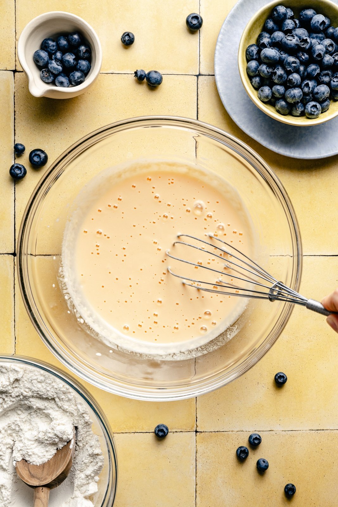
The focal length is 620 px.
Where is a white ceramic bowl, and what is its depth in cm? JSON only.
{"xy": [53, 31], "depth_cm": 51.7}
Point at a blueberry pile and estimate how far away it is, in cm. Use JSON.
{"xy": [64, 60], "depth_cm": 51.2}
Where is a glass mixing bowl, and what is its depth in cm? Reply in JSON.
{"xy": [50, 242], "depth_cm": 51.3}
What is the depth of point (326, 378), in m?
0.55
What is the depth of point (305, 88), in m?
0.51
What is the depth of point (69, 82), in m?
0.51
